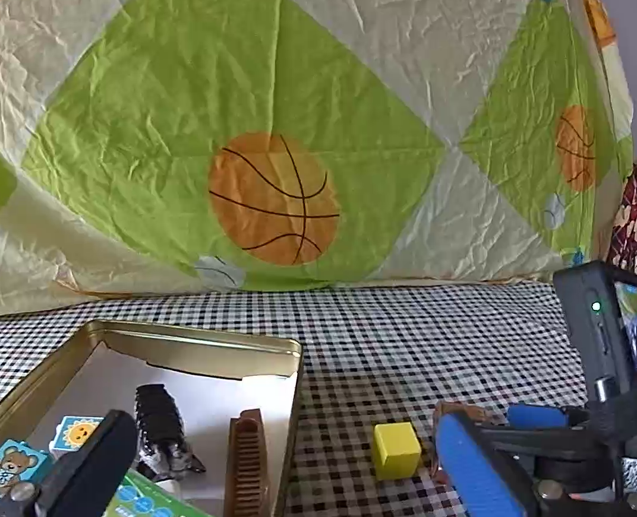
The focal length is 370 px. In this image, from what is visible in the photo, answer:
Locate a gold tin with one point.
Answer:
(201, 343)

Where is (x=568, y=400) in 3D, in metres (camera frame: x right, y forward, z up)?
(0.259, 0.283, -0.130)

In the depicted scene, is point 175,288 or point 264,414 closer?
point 264,414

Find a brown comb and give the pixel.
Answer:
(246, 468)

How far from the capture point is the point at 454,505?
0.597ft

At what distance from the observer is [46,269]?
0.37 metres

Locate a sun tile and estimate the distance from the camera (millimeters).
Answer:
(76, 433), 170 millimeters

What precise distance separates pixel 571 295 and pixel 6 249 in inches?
21.73

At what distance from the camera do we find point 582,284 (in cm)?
13.3

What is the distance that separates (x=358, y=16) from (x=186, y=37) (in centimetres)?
20.4

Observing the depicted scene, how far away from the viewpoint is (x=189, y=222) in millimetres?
397

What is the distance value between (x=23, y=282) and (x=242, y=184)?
318mm

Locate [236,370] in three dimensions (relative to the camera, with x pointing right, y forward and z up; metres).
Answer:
(-0.068, 0.287, -0.093)

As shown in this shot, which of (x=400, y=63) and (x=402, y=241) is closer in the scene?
(x=400, y=63)

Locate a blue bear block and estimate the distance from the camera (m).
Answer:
(5, 468), 0.100 m

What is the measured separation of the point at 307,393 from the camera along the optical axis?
0.964 feet

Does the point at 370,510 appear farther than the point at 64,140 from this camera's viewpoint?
No

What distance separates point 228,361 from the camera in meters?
0.28

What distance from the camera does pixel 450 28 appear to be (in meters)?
0.41

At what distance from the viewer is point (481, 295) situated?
20.07 inches

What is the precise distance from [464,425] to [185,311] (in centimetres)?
37.9

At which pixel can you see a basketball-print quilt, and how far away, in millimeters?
(273, 112), 385 millimeters

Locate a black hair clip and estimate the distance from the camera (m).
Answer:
(160,427), 0.174 m
